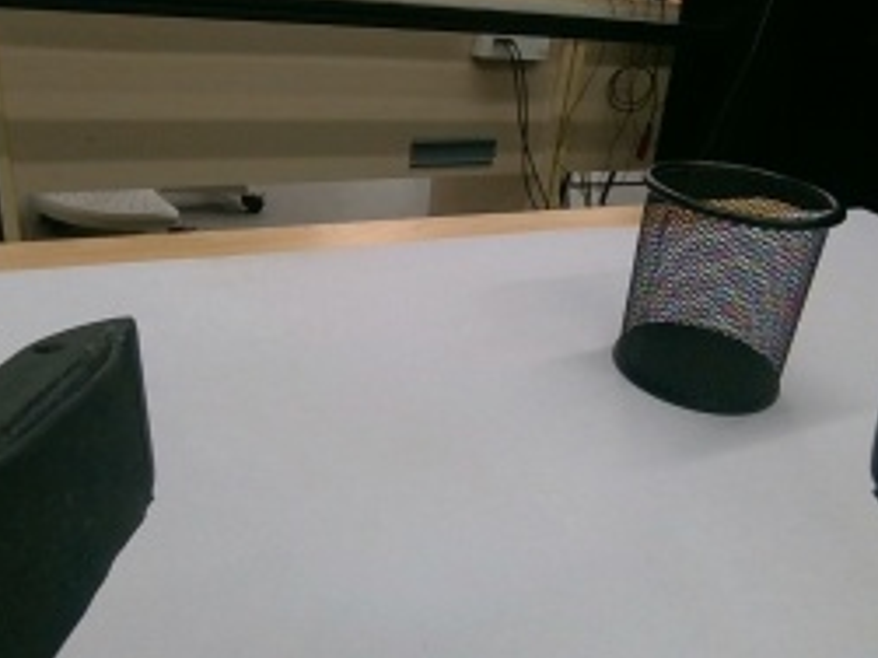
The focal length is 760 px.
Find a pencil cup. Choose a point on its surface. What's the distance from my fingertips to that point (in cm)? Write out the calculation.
Where the fingertips would meet: at (496, 348), depth ≈ 11.4 cm
Pencil cup: at (736, 222), depth ≈ 31.7 cm
Ahead = object depth - fingertip depth = 31.7 - 11.4 = 20.3 cm
Right of the fingertips ≈ 11.8 cm
Down from the fingertips ≈ -3.9 cm
Distance = √(ahead² + right² + down²) = √(20.3² + 11.8² + (-3.9)²) = 23.8 cm
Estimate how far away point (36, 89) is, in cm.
127.7
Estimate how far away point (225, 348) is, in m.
0.365
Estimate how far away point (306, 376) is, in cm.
34.8
